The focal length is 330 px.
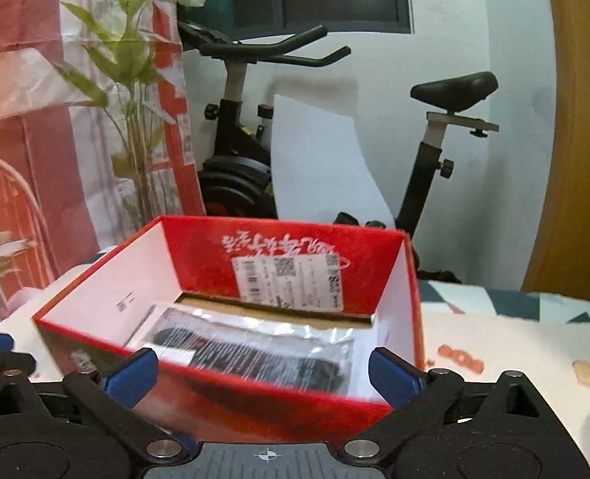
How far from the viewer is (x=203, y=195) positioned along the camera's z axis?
1.061 meters

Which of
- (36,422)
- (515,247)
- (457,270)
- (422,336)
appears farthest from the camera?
(457,270)

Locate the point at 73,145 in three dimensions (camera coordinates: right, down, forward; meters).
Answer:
(-0.414, -0.191, 0.526)

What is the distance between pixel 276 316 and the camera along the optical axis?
0.422 meters

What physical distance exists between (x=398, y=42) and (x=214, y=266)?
1005 mm

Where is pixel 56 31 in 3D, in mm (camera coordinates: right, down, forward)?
(-420, -406, 416)

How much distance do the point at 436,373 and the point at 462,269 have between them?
1.293 m

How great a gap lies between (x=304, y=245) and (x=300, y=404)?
8.98 inches

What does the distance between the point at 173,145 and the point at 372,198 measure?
0.579 meters

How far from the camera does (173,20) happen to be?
719 millimetres

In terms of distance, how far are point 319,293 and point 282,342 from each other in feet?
0.275

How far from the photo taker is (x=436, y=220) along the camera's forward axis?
46.43 inches

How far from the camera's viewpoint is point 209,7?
3.976ft

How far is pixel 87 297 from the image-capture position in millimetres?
287

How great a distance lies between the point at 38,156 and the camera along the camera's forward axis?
1.477 feet

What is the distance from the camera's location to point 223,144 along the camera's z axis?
0.998m

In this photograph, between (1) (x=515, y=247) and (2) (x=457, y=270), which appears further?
(2) (x=457, y=270)

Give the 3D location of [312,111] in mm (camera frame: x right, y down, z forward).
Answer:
(60, -401, 1006)

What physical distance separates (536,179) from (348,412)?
0.723 metres

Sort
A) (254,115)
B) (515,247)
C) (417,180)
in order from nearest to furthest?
(515,247) < (417,180) < (254,115)

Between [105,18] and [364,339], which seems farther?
[105,18]

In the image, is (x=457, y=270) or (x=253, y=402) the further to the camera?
(x=457, y=270)

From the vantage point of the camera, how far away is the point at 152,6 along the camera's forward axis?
635 millimetres
